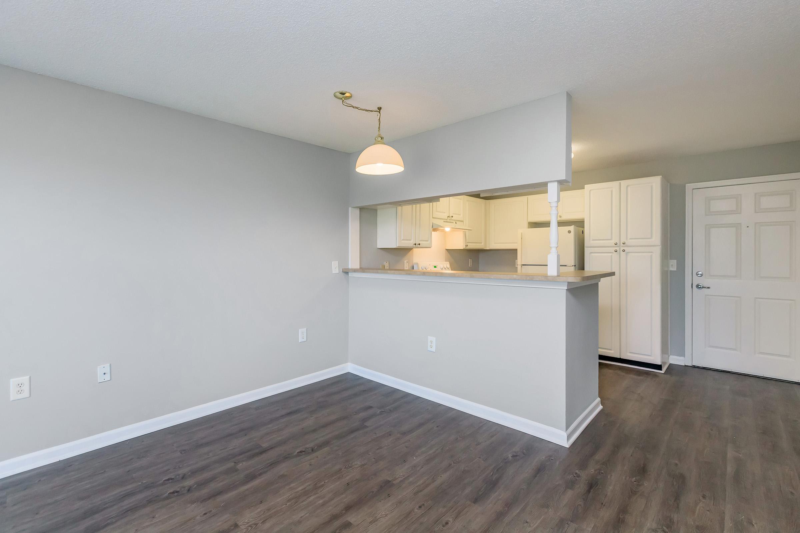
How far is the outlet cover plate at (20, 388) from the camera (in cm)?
225.0
